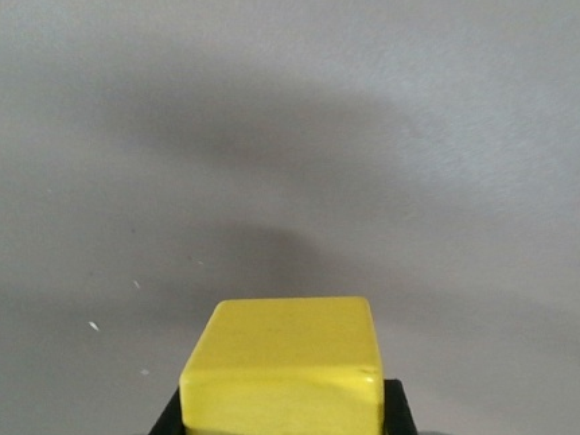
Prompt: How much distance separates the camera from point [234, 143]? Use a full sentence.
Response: From the look of it, point [234, 143] is 0.253 m from the camera.

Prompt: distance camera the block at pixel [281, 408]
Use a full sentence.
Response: From where the picture was taken, the block at pixel [281, 408] is about 0.132 m away.

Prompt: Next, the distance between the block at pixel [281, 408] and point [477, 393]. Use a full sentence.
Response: Point [477, 393] lies at a distance from the block at pixel [281, 408] of about 0.170 m.

